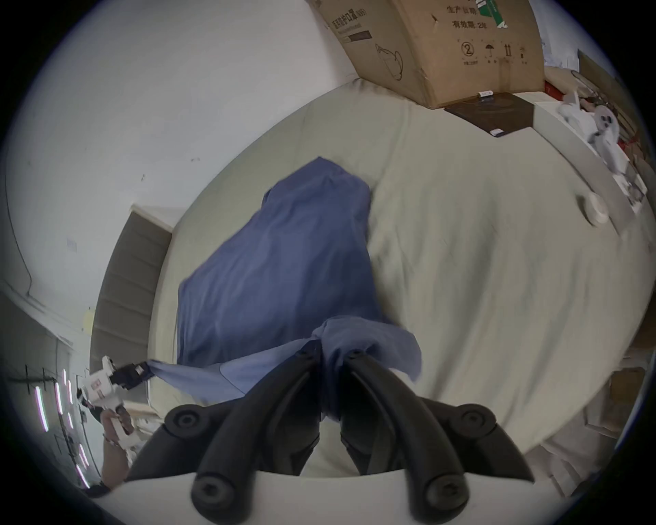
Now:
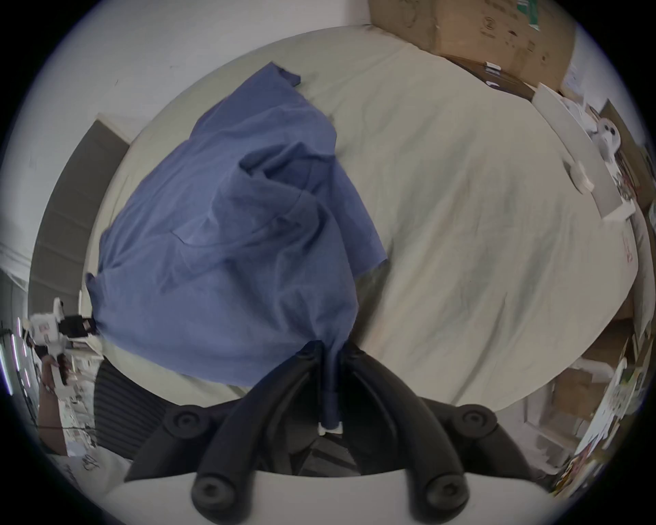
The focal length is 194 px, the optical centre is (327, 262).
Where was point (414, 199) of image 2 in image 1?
[451, 334]
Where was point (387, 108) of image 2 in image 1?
[422, 235]
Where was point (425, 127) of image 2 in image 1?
[457, 252]
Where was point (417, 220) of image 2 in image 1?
[453, 351]
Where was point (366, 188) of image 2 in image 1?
[417, 331]
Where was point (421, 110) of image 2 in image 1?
[451, 228]
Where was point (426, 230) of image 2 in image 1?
[459, 357]
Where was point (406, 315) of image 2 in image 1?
hidden
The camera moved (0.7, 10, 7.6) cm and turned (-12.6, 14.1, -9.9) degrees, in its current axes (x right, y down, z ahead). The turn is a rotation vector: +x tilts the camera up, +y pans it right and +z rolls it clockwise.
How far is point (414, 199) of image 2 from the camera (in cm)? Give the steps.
Match in image 1: (451, 334)
Lens distortion: too large to triangulate
Depth: about 13.4 cm
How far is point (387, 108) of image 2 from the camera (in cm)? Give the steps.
Match in image 1: (422, 235)
Lens distortion: too large to triangulate
Depth: about 16.4 cm
